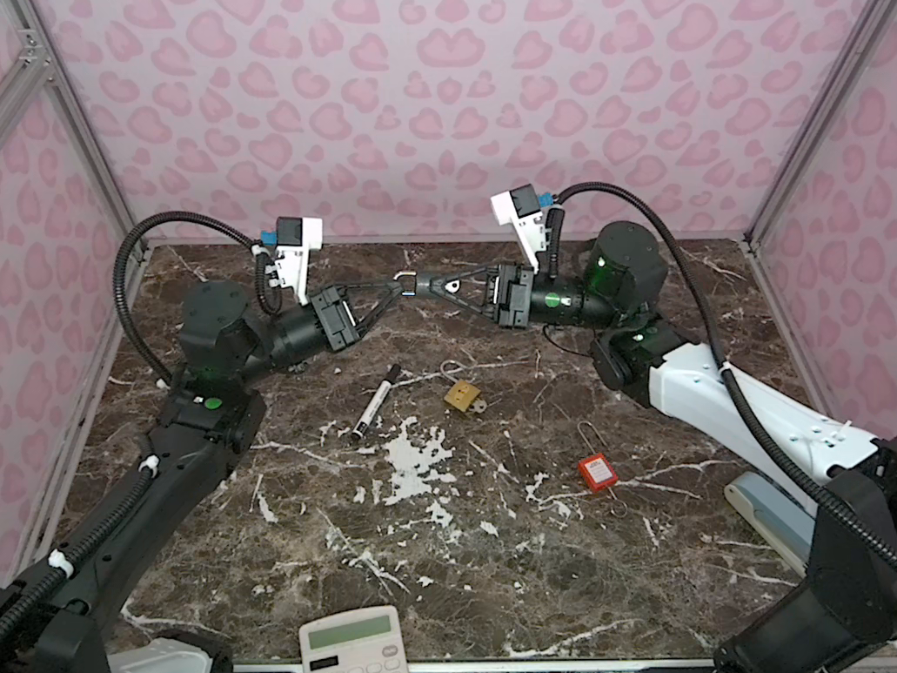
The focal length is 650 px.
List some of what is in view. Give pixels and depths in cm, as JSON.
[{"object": "brass padlock", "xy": [463, 394], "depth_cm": 100.1}, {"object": "red padlock", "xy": [597, 471], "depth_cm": 91.9}]
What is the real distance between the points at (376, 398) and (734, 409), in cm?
57.6
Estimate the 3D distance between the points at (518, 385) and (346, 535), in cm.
34.7
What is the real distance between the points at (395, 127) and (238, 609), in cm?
74.9
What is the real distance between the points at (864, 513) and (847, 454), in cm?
5.1
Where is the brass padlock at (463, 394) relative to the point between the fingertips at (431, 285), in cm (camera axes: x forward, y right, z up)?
30.4, 5.8, -16.4
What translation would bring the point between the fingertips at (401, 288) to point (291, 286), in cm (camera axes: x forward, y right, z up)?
-3.1, -11.3, 0.2
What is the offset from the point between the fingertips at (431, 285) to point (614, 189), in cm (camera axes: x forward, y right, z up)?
1.7, 20.2, 10.5
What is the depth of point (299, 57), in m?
0.99
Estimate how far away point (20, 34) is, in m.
0.92
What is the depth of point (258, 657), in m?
0.79
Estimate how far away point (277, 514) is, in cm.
89.8
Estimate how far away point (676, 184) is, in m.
1.18
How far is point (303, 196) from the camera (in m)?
1.19
